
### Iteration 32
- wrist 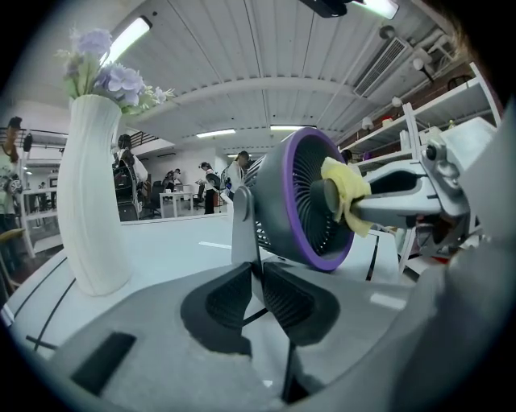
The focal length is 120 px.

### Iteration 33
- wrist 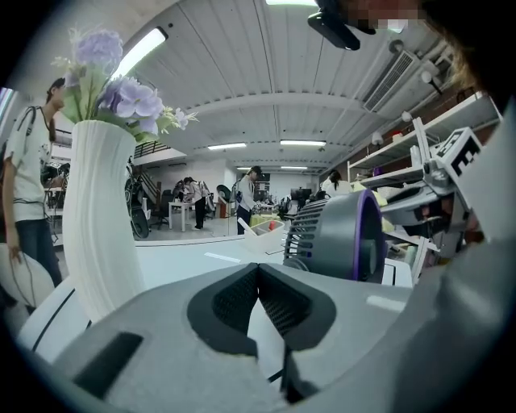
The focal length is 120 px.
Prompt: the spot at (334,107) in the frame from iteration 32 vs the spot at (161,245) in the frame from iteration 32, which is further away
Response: the spot at (334,107) in the frame from iteration 32

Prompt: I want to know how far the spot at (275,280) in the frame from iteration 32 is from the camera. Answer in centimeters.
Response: 8 cm

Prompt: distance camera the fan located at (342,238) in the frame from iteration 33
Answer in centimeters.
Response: 8 cm

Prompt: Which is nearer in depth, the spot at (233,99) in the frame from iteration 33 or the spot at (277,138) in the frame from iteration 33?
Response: the spot at (233,99) in the frame from iteration 33

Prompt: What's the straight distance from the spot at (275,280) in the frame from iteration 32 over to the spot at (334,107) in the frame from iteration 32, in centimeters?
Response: 366 cm

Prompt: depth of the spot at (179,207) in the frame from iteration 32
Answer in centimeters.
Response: 337 cm

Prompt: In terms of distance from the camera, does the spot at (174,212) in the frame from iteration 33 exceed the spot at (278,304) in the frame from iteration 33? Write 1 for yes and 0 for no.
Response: 1

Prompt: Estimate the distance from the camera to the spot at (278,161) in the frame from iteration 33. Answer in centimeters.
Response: 484 cm

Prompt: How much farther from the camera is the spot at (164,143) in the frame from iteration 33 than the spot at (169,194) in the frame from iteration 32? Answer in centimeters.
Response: 50 cm

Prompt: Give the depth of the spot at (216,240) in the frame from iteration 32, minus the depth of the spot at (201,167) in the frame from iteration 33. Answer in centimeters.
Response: -456 cm

